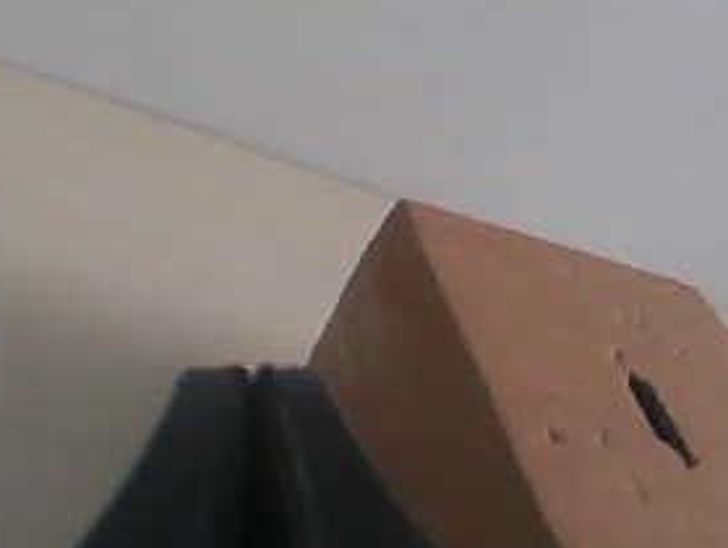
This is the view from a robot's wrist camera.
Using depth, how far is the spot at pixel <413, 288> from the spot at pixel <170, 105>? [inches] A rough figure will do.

Around 12 in.

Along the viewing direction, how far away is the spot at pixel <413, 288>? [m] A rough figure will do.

The camera is 0.44 m from the spot at pixel <413, 288>.

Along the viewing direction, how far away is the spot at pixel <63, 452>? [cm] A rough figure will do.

The depth is 44 cm.

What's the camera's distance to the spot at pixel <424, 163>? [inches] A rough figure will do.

The depth is 29 in.

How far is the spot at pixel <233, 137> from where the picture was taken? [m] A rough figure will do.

The spot at pixel <233, 137> sits about 0.70 m away.

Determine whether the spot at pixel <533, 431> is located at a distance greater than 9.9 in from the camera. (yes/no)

Yes.

